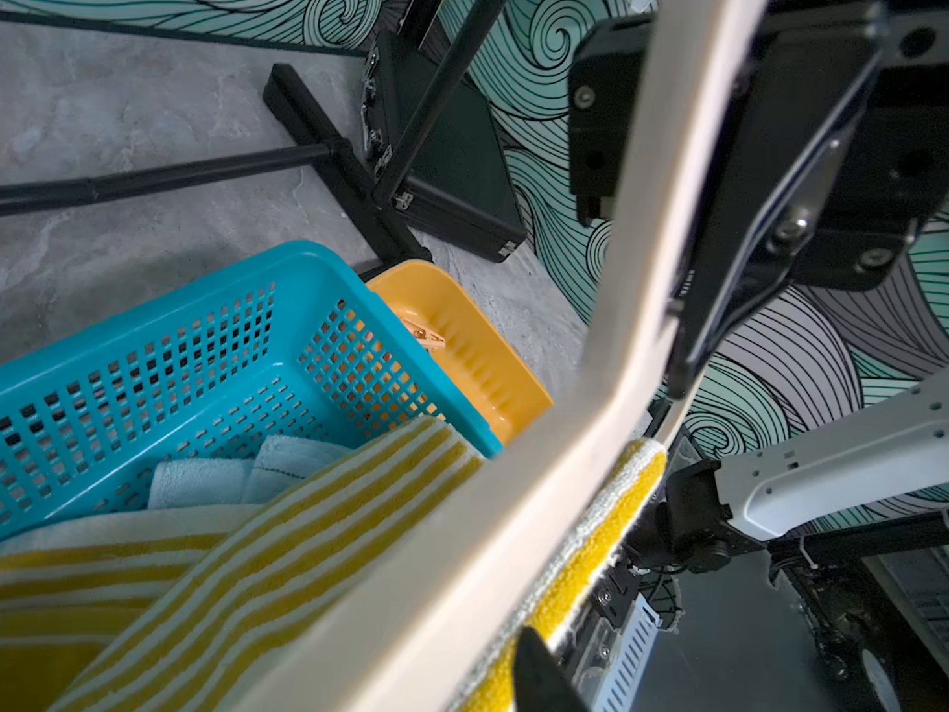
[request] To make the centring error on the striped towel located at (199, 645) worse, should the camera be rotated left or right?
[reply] Right.
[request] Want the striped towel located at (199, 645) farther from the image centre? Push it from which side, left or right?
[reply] Right.
